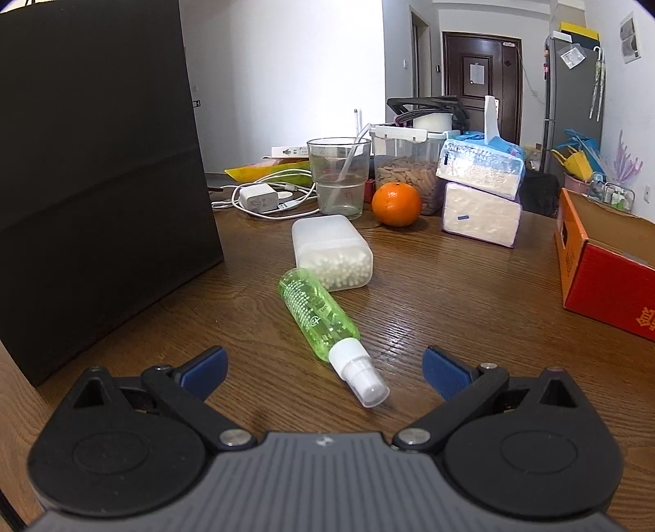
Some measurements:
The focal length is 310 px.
### Depth relative to the camera, the green bottle vs the orange at (x=396, y=206): closer or farther? Format: JSON
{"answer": "closer"}

### If the green bottle were slid to the orange at (x=396, y=206), which way would it move in the image, down or up? Format: JSON
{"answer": "up"}

### if the fingers only open to 3 centimeters, is the orange at (x=396, y=206) too wide for them? Format: JSON
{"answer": true}

### Does the green bottle span less than 2 centimeters in width? Format: JSON
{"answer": false}

